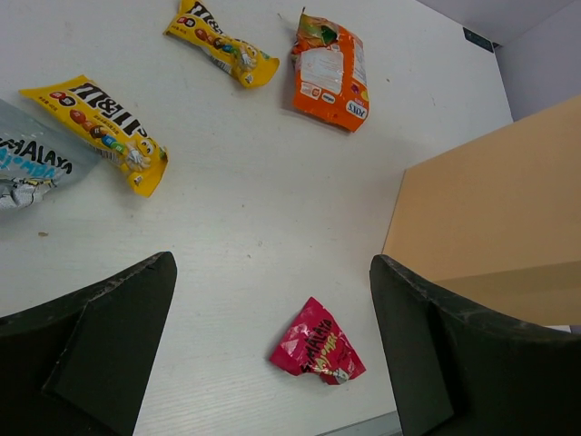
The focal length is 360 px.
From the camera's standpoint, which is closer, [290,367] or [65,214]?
[65,214]

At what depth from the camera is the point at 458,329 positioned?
74mm

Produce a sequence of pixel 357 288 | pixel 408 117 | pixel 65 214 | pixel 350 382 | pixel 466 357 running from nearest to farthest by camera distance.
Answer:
1. pixel 466 357
2. pixel 65 214
3. pixel 350 382
4. pixel 357 288
5. pixel 408 117

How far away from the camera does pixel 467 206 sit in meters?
0.390

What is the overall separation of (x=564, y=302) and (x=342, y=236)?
229 millimetres

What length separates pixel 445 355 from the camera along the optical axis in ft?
0.263

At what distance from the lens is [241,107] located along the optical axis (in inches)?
16.75

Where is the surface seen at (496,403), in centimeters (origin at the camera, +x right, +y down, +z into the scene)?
(3.8, 3.3, 6.3)

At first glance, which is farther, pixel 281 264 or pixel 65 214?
pixel 281 264

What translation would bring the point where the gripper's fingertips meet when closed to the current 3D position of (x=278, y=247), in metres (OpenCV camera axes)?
(-0.001, 0.013, 0.253)

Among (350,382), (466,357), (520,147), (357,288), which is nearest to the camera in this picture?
(466,357)

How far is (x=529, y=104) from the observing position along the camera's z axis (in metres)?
0.804

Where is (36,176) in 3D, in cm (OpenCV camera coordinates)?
(-20.3, -3.7, 29.0)

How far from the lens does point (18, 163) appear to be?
0.953ft

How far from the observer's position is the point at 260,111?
0.438 meters

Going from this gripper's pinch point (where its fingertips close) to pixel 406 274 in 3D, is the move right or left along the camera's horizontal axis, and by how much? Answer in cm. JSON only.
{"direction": "right", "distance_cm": 4.5}

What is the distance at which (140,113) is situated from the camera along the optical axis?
1.185ft

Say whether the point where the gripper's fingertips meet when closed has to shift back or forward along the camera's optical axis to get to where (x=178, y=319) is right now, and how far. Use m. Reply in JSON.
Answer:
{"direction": "forward", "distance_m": 0.181}

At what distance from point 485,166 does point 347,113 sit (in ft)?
0.610

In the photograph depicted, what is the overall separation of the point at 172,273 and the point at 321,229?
306mm

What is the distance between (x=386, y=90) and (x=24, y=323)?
59.6 centimetres

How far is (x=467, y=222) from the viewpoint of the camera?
38.1 centimetres

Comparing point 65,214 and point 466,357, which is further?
point 65,214

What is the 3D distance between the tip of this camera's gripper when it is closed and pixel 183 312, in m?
0.216

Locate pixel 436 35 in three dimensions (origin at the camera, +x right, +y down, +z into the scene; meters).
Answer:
(0.304, -0.370, 0.703)

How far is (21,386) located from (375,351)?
422 millimetres

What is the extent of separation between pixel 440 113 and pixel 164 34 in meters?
0.484
